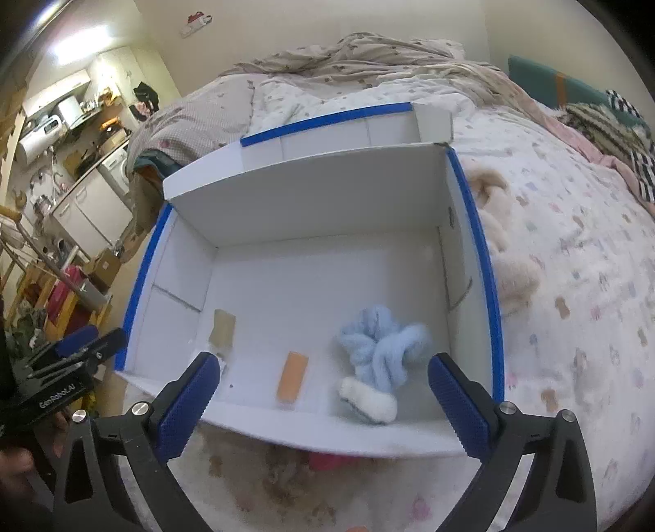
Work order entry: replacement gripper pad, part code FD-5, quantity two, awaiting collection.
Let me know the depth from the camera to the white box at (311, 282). 30.1 cm
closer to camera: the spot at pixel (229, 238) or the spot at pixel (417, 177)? The spot at pixel (417, 177)
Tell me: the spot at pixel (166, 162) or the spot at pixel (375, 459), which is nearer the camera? The spot at pixel (375, 459)
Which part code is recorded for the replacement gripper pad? FD-5
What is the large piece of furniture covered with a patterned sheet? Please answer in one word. Bed
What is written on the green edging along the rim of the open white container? The edging is blue, without visible writing.
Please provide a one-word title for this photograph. Tidying
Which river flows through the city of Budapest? The Danube flows through Budapest.
